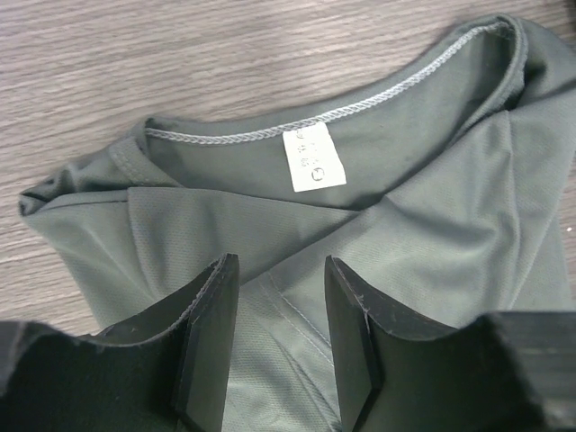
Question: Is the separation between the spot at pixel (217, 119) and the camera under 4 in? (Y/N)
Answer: N

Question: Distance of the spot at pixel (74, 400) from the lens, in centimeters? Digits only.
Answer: 4

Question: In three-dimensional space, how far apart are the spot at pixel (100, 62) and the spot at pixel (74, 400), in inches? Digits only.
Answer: 6

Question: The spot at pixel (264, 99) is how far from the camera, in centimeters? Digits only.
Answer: 16

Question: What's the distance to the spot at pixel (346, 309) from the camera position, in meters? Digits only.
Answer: 0.10

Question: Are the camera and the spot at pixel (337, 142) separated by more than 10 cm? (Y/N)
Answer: Y

